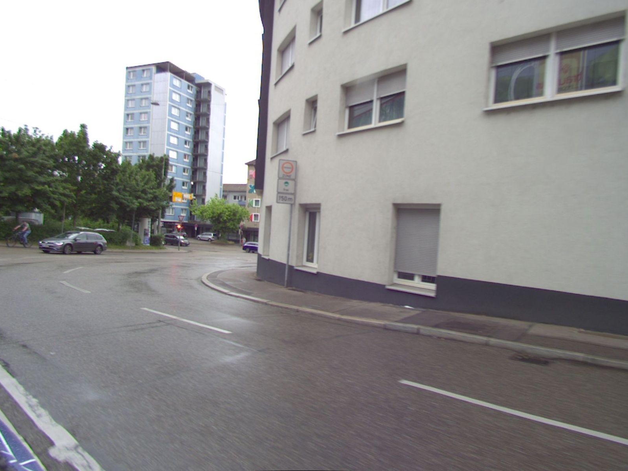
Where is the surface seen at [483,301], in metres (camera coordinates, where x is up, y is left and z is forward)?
(-1.31, -3.45, 8.06)

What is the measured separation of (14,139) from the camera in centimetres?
2871

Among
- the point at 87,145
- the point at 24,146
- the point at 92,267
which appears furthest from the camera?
the point at 87,145

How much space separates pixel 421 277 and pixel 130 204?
35.3 meters

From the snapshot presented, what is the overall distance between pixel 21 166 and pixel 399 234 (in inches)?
1171

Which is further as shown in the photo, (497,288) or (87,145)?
(87,145)

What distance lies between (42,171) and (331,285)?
3092 centimetres

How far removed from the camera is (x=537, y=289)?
742 centimetres

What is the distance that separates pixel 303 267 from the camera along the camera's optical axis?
497 inches

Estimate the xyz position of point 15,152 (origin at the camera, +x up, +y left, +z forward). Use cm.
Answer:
(622, 2301, 2961)

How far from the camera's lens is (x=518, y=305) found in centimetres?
768

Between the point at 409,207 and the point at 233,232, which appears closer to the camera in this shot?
the point at 409,207

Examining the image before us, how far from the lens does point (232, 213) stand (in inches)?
2717

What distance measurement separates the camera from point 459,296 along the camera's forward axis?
8.43m

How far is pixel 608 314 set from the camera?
675 cm

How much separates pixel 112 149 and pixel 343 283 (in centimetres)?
3429

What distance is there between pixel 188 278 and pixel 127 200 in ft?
85.6

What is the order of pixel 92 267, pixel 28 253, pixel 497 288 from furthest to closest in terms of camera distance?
pixel 28 253 > pixel 92 267 > pixel 497 288

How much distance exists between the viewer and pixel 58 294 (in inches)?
363

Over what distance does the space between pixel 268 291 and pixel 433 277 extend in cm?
477

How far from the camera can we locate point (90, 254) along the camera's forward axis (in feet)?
83.4

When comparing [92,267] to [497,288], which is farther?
[92,267]

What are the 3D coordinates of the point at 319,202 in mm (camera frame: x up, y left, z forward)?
(982, -161, 12024)
